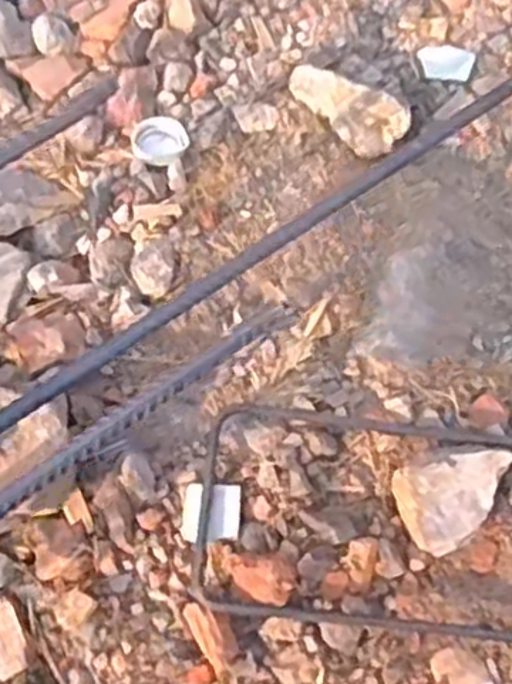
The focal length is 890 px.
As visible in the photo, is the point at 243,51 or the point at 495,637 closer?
the point at 495,637

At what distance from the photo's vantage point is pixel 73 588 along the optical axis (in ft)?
1.80

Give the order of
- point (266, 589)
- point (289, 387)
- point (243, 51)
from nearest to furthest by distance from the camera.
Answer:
point (266, 589), point (289, 387), point (243, 51)

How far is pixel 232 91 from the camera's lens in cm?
68.3

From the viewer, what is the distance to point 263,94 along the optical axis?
68.5cm

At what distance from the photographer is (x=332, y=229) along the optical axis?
0.64 m

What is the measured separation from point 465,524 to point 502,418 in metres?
0.08

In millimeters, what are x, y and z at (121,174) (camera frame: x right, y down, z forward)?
(-99, -123, 647)

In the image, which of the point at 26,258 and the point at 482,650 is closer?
the point at 482,650

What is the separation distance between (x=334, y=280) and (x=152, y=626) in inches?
10.36

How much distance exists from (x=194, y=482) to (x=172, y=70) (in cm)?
31.8

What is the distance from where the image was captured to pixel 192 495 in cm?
56.3

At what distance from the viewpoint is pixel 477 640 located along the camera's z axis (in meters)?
0.56

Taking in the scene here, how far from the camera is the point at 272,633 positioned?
1.819ft

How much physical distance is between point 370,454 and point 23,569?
0.24 meters

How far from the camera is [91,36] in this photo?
683 mm

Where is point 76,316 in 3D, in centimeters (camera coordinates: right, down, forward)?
(-12.6, -1.8, 61.6)

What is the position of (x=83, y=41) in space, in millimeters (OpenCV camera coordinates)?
(-134, -232, 682)

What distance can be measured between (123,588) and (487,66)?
0.48m

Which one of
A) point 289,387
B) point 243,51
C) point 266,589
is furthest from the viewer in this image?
point 243,51

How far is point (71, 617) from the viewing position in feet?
1.78

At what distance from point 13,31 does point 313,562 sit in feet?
1.47

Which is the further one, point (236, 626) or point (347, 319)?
point (347, 319)
